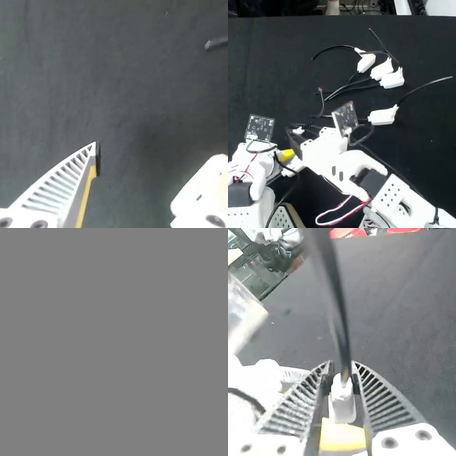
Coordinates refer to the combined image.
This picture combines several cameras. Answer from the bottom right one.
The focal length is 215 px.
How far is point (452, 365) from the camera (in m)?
0.239
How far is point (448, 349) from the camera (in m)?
0.254
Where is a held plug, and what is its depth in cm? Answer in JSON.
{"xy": [342, 401], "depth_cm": 11.3}
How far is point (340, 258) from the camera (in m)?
0.588
